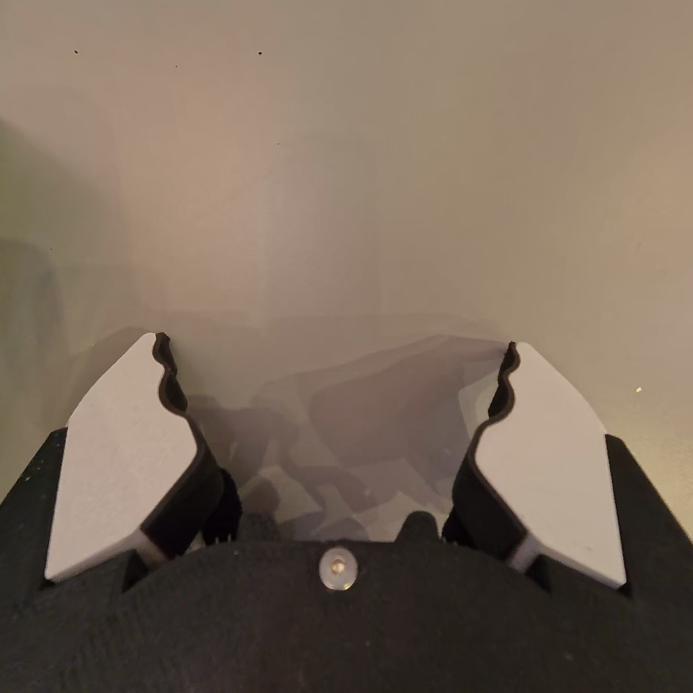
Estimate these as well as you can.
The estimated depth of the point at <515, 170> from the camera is 15 cm.
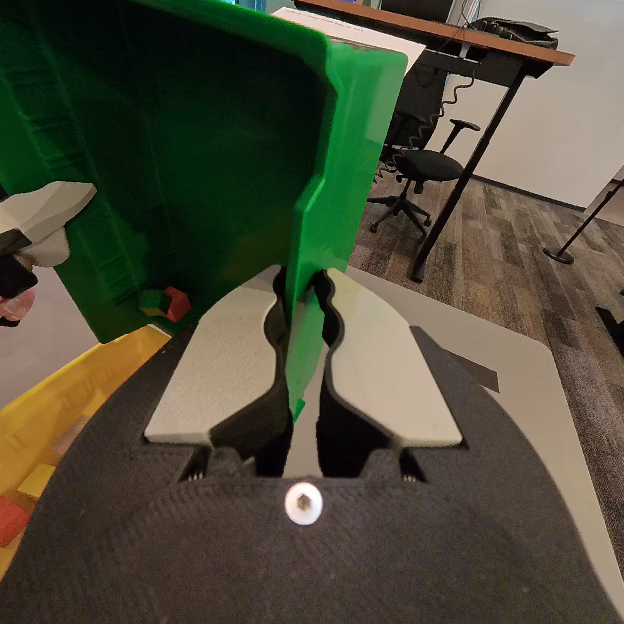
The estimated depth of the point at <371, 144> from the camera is 12 cm.
